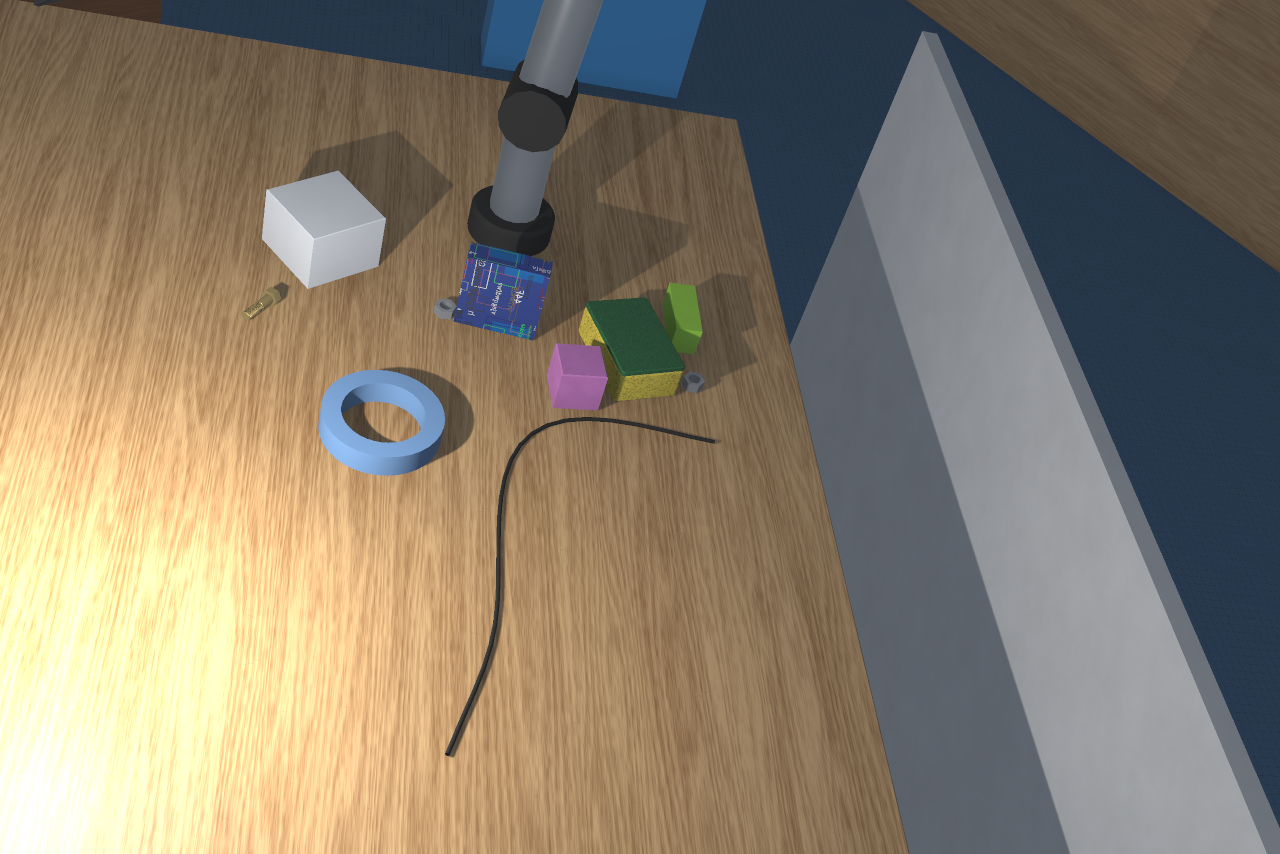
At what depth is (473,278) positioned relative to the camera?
1470 mm

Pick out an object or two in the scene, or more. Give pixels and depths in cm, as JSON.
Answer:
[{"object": "cube", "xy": [577, 376], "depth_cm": 143.1}]

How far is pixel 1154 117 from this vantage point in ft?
11.280

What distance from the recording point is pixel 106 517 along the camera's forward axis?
48.59 inches

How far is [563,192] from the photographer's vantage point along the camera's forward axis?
1.713 meters

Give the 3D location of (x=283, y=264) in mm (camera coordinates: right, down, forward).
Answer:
(-356, -162, 1508)

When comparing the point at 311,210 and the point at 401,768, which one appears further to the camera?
the point at 311,210

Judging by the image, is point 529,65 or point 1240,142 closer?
point 529,65

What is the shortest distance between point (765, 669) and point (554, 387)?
0.350m

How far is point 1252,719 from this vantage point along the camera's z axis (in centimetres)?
234.4

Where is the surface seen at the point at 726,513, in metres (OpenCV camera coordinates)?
(0.081, 0.081, 1.413)

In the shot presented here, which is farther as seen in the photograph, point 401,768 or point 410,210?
point 410,210

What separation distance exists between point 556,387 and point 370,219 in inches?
10.02

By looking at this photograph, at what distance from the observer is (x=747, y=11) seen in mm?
3589

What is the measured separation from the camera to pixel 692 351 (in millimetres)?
1563

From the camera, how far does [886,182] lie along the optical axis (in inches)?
75.66

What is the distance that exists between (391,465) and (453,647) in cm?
19.3

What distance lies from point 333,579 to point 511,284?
1.216 feet
